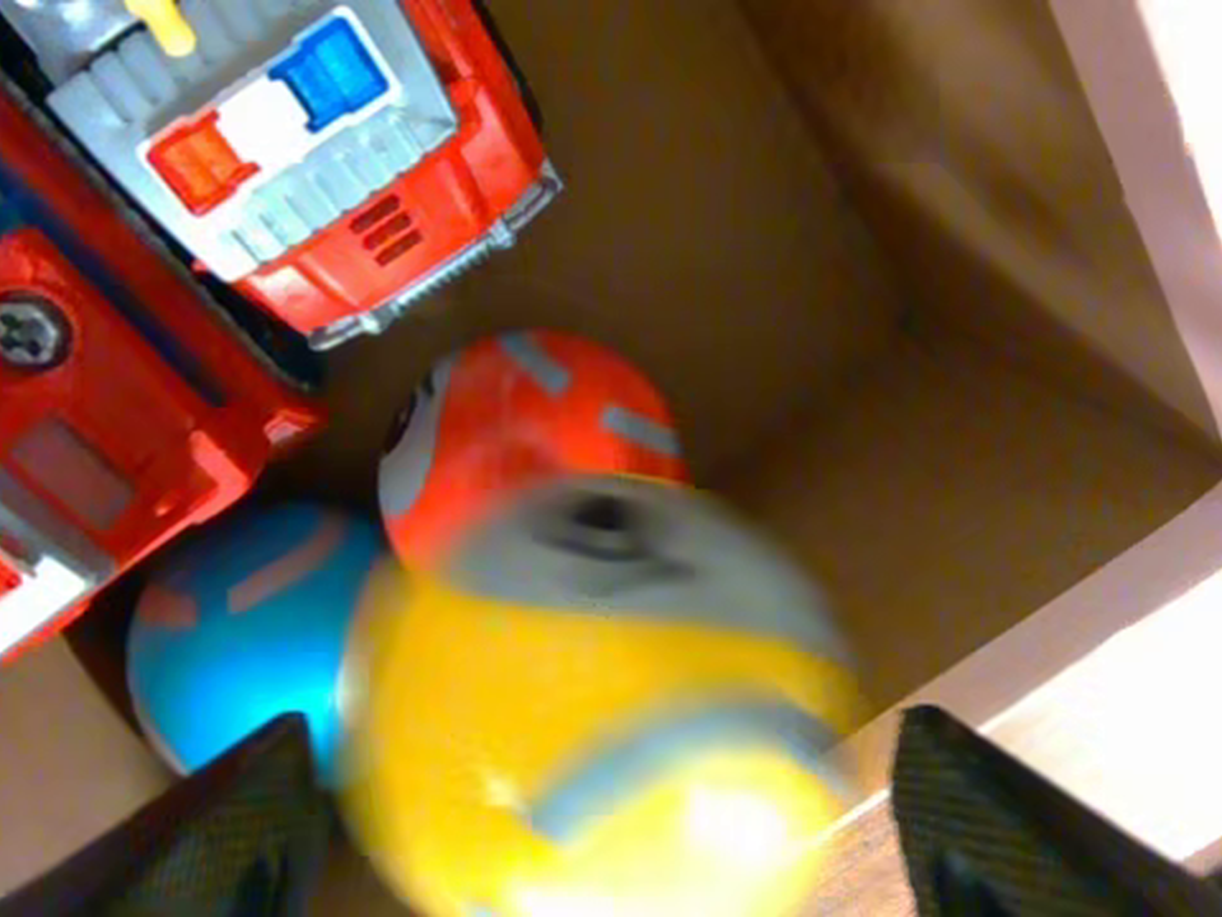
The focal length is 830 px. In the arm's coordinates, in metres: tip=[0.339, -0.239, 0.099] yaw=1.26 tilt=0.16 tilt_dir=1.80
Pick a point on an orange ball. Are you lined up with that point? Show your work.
Orange ball: at (538, 408)
Where the gripper would land: (607, 752)
Offset right in the picture ≈ -0.005 m
Offset up in the picture ≈ 0.025 m
Picture right, in the arm's axes = (cos(yaw), sin(yaw)) = (cos(1.26), sin(1.26)) = (0.306, 0.952)
Picture up, in the arm's axes = (-sin(yaw), cos(yaw)) = (-0.952, 0.306)
Move = offset right × picture right + offset up × picture up = -0.005 × (0.306, 0.952) + 0.025 × (-0.952, 0.306) = (-0.025, 0.003) m
Goal = tip + move = (0.339, -0.239) + (-0.025, 0.003) = (0.314, -0.236) m
Distance to move = √((-0.025)² + 0.003²) = 0.025 m
Lined up (within 0.02 m)? 0.025 ≥ 0.02, so no
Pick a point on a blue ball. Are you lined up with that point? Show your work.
Blue ball: at (238, 640)
Where the gripper would land: (607, 752)
Offset right in the picture ≈ -0.058 m
Offset up in the picture ≈ -0.015 m, after correcting for the viewing angle (in raw pixels, the point is above the landing spot)
Picture right, in the arm's axes = (cos(yaw), sin(yaw)) = (cos(1.26), sin(1.26)) = (0.306, 0.952)
Picture up, in the arm's axes = (-sin(yaw), cos(yaw)) = (-0.952, 0.306)
Move = offset right × picture right + offset up × picture up = -0.058 × (0.306, 0.952) + (-0.015) × (-0.952, 0.306) = (-0.003, -0.060) m
Goal = tip + move = (0.339, -0.239) + (-0.003, -0.060) = (0.336, -0.299) m
Distance to move = √((-0.003)² + (-0.060)²) = 0.060 m
Lined up (within 0.02 m)? 0.060 ≥ 0.02, so no
